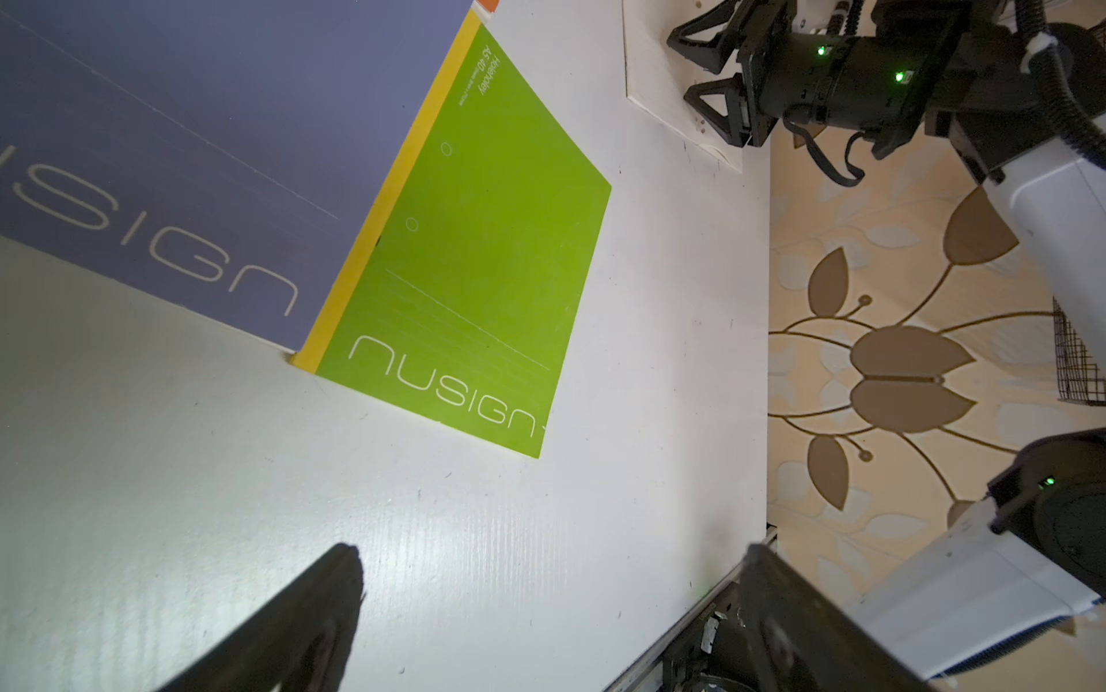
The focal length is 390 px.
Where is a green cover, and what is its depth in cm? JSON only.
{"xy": [455, 327], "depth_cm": 21.8}
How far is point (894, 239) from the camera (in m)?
0.598
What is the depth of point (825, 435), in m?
0.644
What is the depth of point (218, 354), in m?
0.146
